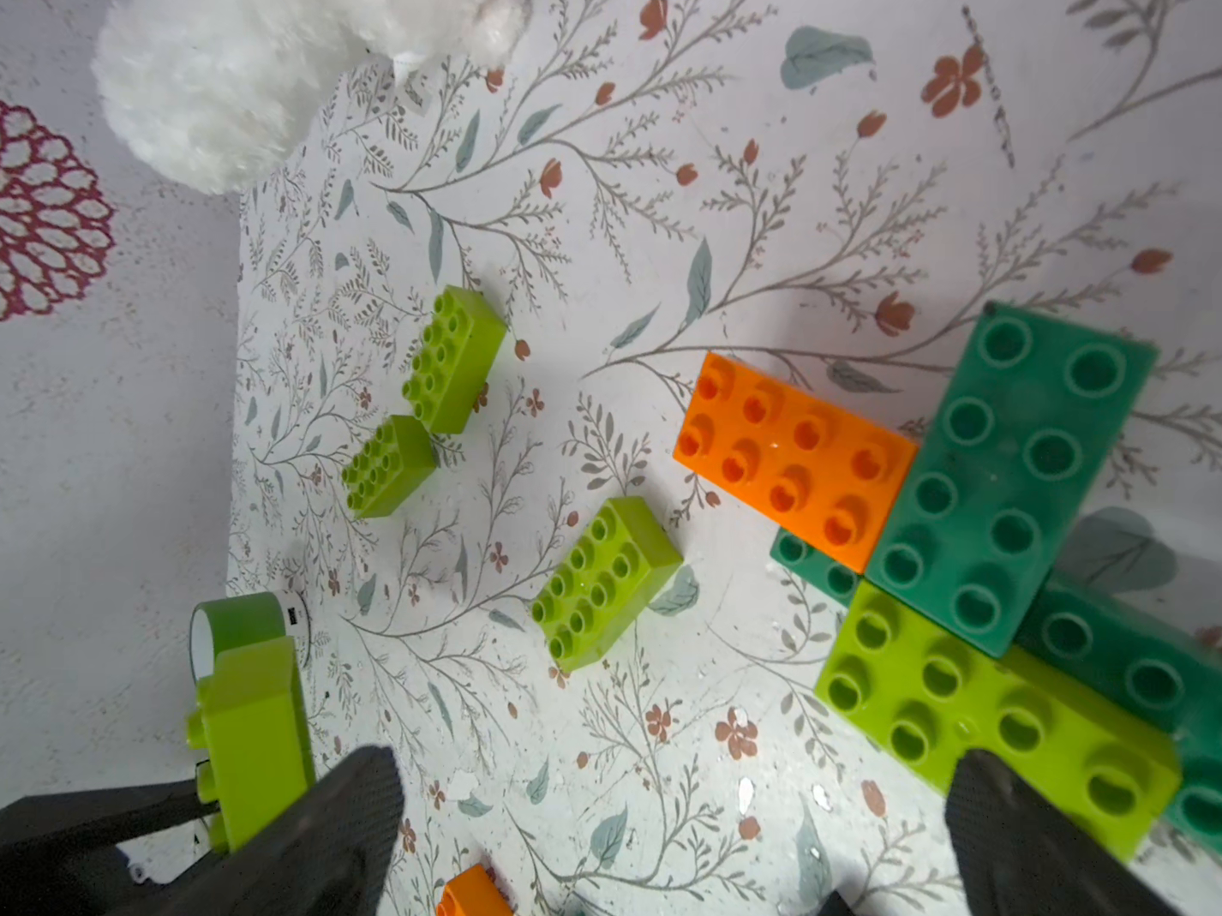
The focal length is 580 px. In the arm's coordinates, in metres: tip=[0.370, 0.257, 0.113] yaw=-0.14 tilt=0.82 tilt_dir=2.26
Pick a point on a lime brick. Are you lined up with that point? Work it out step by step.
Lime brick: at (935, 698)
Spot straight below the gripper: (822, 696)
Error right in the image: about 0.026 m
Error up in the image: about 0.005 m
Image right, in the arm's axes = (cos(yaw), sin(yaw)) = (cos(-0.14), sin(-0.14)) = (0.990, -0.140)
Image up, in the arm's axes = (-sin(yaw), cos(yaw)) = (0.140, 0.990)
Move = error right * image right + error up * image up = 0.026 * (0.990, -0.140) + 0.005 * (0.140, 0.990) = (0.026, 0.001) m
Goal = tip + move = (0.370, 0.257) + (0.026, 0.001) = (0.396, 0.258) m
Distance to move = sqrt(0.026^2 + 0.001^2) = 0.026 m
Lined up (within 0.02 m)? 0.026 >= 0.02, so no
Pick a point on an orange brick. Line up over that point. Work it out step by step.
Orange brick: at (815, 466)
Spot straight below the gripper: (822, 696)
Error right in the image: about -0.002 m
Error up in the image: about 0.051 m
Image right, in the arm's axes = (cos(yaw), sin(yaw)) = (cos(-0.14), sin(-0.14)) = (0.990, -0.140)
Image up, in the arm's axes = (-sin(yaw), cos(yaw)) = (0.140, 0.990)
Move = error right * image right + error up * image up = -0.002 * (0.990, -0.140) + 0.051 * (0.140, 0.990) = (0.005, 0.051) m
Goal = tip + move = (0.370, 0.257) + (0.005, 0.051) = (0.375, 0.308) m
Distance to move = sqrt(0.005^2 + 0.051^2) = 0.051 m
Already lined up (within 0.02 m)? 0.051 >= 0.02, so no
